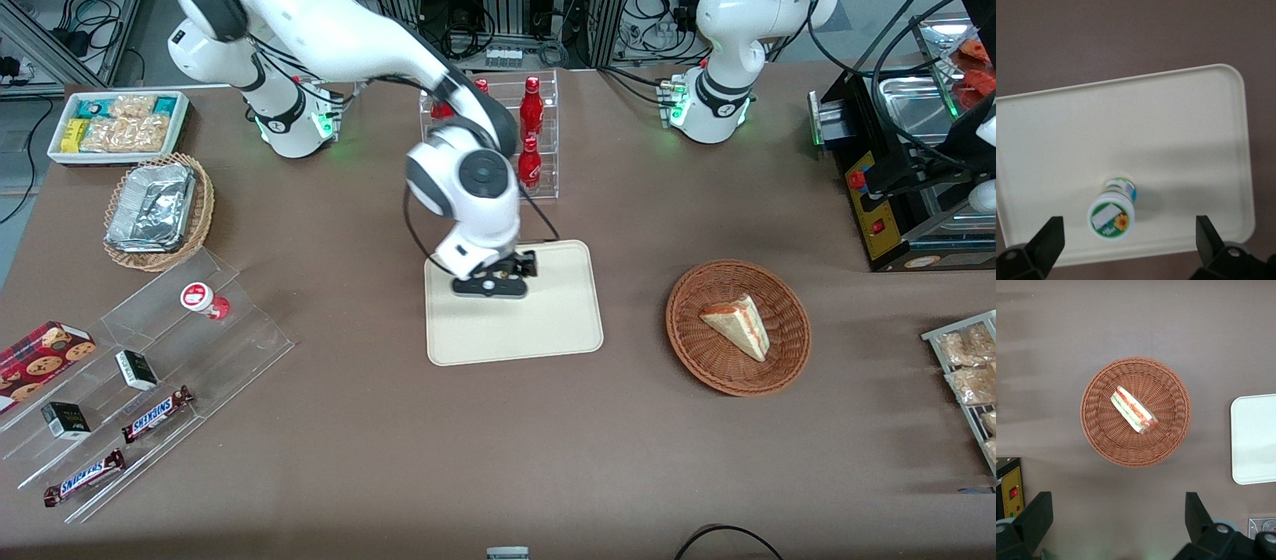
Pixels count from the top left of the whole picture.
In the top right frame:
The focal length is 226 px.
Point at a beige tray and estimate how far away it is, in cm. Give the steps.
Pixel: (1131, 127)
Endpoints: (1106, 81), (1132, 258)
Apparent size = √((1132 − 1106)² + (258 − 81)²) = 179 px
Actual size ≈ 27.3 cm
Distance = focal length × actual size ÷ apparent size = 226 × 27.3 ÷ 179 = 34.5 cm
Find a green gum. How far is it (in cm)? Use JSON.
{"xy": [1111, 215], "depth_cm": 25.2}
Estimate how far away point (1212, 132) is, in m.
0.325
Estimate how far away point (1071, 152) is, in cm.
33.3
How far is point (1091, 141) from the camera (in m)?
0.331
